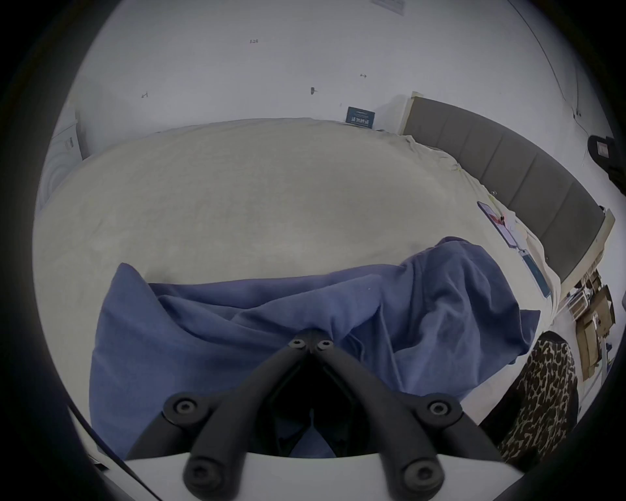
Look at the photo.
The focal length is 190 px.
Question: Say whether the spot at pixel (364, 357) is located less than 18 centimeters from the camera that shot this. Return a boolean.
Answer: True

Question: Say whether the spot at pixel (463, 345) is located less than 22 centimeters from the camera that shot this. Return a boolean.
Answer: True

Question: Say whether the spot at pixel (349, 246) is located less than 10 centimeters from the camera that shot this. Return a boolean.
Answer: False

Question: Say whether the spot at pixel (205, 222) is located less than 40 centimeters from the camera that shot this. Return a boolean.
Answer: True

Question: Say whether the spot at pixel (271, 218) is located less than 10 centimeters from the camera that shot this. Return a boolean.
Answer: False

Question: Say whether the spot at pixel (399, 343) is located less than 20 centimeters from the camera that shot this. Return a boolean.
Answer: True

